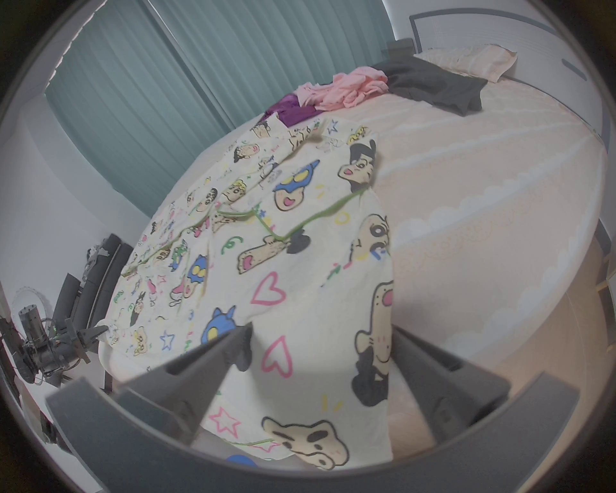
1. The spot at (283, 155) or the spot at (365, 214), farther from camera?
spot at (283, 155)
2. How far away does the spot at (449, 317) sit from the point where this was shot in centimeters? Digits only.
6.6
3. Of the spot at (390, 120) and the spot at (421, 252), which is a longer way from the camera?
spot at (390, 120)
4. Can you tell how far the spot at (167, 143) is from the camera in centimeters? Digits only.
114.5
